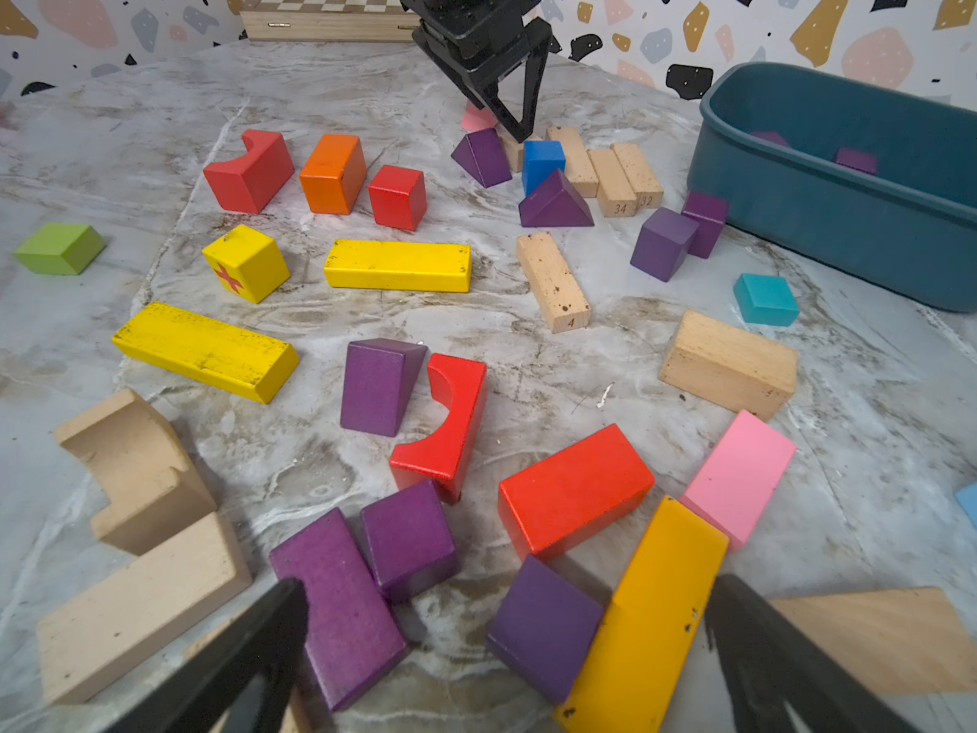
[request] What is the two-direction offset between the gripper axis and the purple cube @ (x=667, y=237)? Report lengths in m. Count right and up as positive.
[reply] (0.099, 0.037)
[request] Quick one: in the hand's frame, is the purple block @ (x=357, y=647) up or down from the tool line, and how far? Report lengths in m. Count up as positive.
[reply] -0.057
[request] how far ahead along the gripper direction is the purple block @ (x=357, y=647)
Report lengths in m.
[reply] 0.023
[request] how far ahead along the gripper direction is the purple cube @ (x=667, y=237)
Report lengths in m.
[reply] 0.210
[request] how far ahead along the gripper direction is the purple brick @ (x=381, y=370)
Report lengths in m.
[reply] 0.115
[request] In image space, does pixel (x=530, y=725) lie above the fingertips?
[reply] no
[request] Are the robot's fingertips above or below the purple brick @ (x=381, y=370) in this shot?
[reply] below
